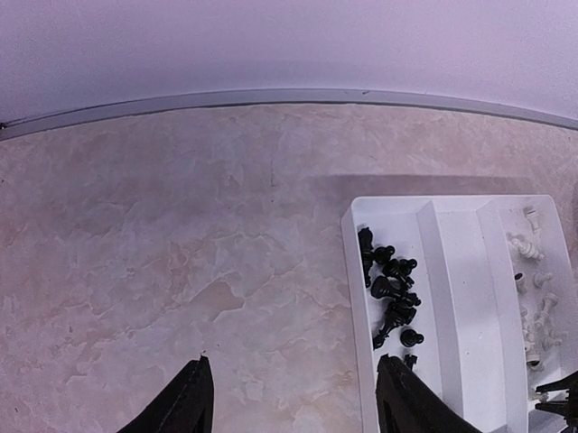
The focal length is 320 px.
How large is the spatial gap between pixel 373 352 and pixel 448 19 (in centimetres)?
33.8

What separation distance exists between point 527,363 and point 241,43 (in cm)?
44.6

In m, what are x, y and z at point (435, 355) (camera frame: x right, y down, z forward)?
(0.130, 0.123, 0.245)

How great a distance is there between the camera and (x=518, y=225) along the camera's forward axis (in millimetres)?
304

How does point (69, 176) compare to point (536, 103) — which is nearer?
point (69, 176)

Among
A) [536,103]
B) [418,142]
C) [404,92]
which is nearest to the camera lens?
[418,142]

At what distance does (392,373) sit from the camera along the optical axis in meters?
0.079

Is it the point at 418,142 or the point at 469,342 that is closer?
the point at 469,342

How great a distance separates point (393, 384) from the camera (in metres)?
0.077

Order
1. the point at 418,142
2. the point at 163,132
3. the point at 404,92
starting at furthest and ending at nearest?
the point at 404,92
the point at 418,142
the point at 163,132

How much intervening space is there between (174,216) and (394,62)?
29.2 centimetres

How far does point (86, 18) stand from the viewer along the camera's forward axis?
0.210m

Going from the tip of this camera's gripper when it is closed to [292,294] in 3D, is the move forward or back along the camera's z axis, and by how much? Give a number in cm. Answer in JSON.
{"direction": "forward", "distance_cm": 16.0}

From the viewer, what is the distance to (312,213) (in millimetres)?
282

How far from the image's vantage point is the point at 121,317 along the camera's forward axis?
23.0 cm

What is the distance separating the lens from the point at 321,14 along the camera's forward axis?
261 millimetres

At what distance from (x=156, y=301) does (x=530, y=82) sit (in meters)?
0.558

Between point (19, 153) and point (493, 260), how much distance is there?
0.529 metres

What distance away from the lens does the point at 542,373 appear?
246 millimetres

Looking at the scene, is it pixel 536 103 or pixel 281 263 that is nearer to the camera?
pixel 281 263

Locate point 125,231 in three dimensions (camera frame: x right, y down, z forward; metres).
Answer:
(-0.144, 0.013, 0.256)

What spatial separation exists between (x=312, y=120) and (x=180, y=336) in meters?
0.240

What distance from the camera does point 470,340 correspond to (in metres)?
0.254

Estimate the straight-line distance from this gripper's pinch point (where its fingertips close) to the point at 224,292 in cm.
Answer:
16.4

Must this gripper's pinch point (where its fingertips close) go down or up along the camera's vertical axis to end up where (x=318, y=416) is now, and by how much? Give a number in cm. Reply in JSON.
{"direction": "down", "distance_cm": 10.9}

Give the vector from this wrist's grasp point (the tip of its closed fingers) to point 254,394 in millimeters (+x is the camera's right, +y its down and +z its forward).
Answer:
(-29, 88, 128)

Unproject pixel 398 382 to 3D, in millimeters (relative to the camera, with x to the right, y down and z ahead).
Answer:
(29, 44, 74)
